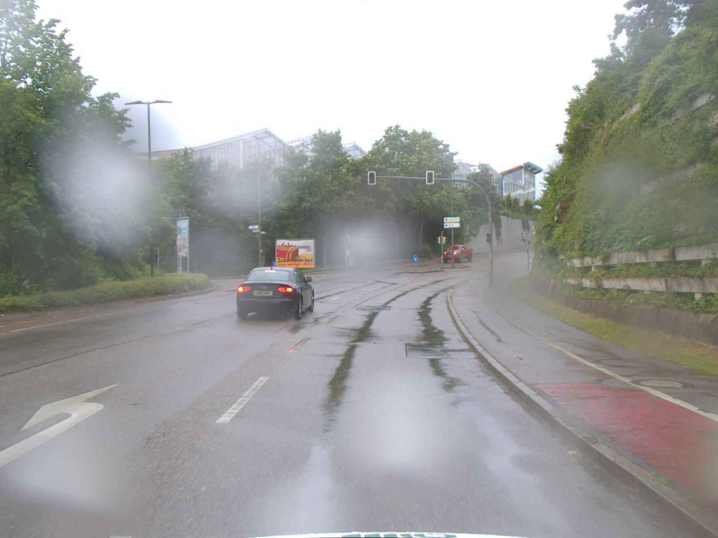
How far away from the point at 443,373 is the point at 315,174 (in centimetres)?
5862

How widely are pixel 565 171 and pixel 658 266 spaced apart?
20.0 m

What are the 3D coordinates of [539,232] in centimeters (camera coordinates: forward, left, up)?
(3838, -957, 184)

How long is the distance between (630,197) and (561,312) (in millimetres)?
3450

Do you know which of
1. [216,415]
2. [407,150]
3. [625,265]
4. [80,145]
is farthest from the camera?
[407,150]

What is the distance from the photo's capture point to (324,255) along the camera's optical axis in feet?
232

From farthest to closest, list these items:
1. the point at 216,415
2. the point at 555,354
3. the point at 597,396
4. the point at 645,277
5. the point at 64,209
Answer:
the point at 64,209 > the point at 645,277 > the point at 555,354 > the point at 597,396 > the point at 216,415

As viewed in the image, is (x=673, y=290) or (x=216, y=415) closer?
(x=216, y=415)

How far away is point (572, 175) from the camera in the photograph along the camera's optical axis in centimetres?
3200

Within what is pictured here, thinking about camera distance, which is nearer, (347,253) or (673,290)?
(673,290)

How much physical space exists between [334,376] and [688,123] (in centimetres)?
1080

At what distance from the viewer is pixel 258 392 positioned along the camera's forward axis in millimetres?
8696

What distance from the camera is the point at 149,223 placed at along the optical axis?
30.9 meters

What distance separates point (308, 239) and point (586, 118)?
3855 centimetres

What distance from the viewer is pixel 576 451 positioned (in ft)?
20.1

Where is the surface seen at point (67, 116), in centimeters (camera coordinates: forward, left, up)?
(2161, 869, 435)

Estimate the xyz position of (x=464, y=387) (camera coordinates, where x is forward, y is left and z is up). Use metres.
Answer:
(9.38, -1.36, -1.47)

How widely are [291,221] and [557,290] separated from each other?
155ft

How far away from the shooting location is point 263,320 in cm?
1928

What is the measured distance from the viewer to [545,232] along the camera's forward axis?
3416 cm

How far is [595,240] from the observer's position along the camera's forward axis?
20133 millimetres

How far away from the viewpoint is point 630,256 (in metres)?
17.1

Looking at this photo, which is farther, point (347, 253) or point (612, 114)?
point (347, 253)
